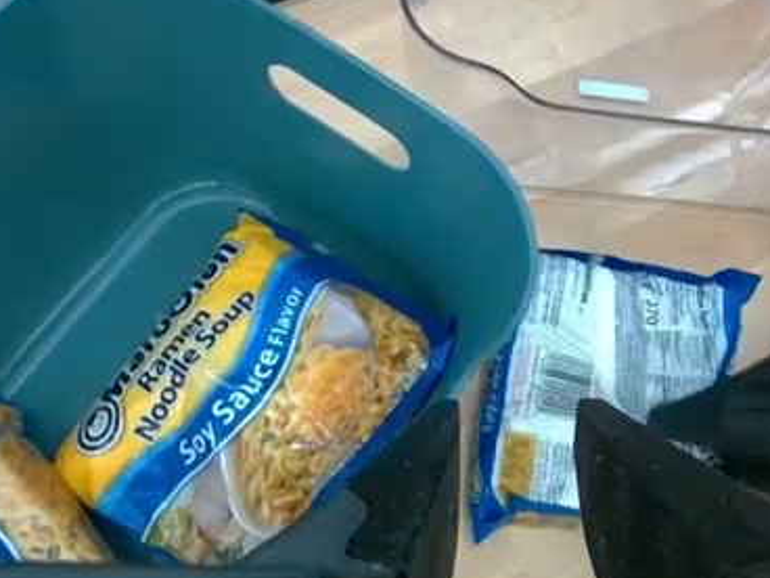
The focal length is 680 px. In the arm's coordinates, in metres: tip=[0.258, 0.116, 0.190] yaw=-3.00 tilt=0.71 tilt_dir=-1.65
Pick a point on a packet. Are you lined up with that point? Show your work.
Packet: pixel (285, 369)
Spot straight below the gripper: (388, 502)
Gap right in the picture ≈ -0.047 m
Gap up in the picture ≈ 0.048 m
Picture right, in the arm's axes = (cos(yaw), sin(yaw)) = (cos(-3.00), sin(-3.00)) = (-0.990, -0.141)
Picture up, in the arm's axes = (-sin(yaw), cos(yaw)) = (0.141, -0.990)
Move = gap right * picture right + gap up * picture up = -0.047 * (-0.990, -0.141) + 0.048 * (0.141, -0.990) = (0.053, -0.041) m
Goal = tip + move = (0.258, 0.116) + (0.053, -0.041) = (0.311, 0.075) m
Length of the move = sqrt(0.053^2 + (-0.041)^2) = 0.067 m
Lined up (within 0.02 m)? 0.067 >= 0.02, so no
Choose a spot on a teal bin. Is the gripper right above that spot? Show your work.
Teal bin: pixel (1, 223)
Spot straight below the gripper: (388, 502)
Gap right in the picture ≈ -0.156 m
Gap up in the picture ≈ 0.096 m
Picture right, in the arm's axes = (cos(yaw), sin(yaw)) = (cos(-3.00), sin(-3.00)) = (-0.990, -0.141)
Picture up, in the arm's axes = (-sin(yaw), cos(yaw)) = (0.141, -0.990)
Move = gap right * picture right + gap up * picture up = -0.156 * (-0.990, -0.141) + 0.096 * (0.141, -0.990) = (0.168, -0.073) m
Goal = tip + move = (0.258, 0.116) + (0.168, -0.073) = (0.426, 0.043) m
Length of the move = sqrt(0.168^2 + (-0.073)^2) = 0.183 m
Lined up (within 0.02 m)? 0.183 >= 0.02, so no
